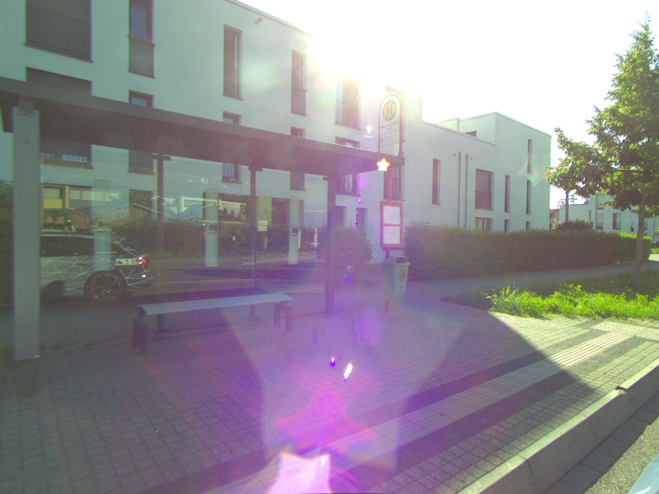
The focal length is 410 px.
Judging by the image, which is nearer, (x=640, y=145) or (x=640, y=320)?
(x=640, y=320)

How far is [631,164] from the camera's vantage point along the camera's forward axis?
1130cm

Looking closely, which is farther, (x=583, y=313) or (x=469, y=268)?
(x=469, y=268)

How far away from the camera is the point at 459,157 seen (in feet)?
74.7

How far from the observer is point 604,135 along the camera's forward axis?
11.5 meters

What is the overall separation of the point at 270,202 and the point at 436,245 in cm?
641

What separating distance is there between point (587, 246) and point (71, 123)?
21.2 metres

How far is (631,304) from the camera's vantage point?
8.05 meters

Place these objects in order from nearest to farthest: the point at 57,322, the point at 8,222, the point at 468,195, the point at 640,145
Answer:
1. the point at 57,322
2. the point at 8,222
3. the point at 640,145
4. the point at 468,195

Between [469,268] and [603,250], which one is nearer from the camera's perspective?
[469,268]

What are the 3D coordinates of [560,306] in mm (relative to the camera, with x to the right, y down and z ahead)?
(4450, 1096, 7659)

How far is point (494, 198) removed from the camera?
25.5 meters

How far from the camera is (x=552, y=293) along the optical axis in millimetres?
9391

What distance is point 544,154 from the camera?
29.6 m

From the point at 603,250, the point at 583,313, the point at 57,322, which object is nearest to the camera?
the point at 57,322

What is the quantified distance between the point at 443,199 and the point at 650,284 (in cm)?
1181

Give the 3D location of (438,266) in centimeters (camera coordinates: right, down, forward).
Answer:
(337, 58, 1245)

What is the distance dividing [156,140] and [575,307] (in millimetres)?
7894

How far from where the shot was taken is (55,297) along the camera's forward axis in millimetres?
6918

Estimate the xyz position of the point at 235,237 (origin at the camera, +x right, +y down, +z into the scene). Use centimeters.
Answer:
(-194, -19, 857)

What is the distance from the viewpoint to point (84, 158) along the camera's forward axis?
11.9 metres

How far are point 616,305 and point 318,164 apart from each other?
6.14m

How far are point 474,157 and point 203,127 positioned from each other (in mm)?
22457
